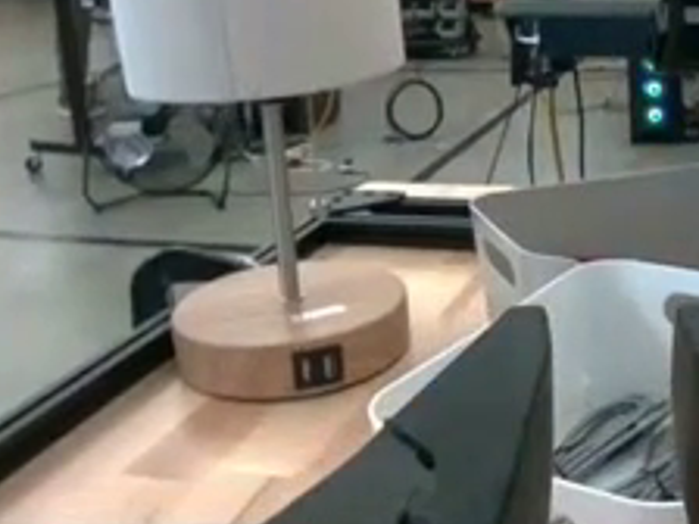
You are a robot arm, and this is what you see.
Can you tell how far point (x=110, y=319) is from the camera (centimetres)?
305.1 cm.
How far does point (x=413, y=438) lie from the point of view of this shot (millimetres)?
76 mm.
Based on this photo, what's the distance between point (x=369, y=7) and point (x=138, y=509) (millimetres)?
271 mm.
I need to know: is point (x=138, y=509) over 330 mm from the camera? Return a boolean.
True
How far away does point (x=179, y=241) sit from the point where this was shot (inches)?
141.6 in.
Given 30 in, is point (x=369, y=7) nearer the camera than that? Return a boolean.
True
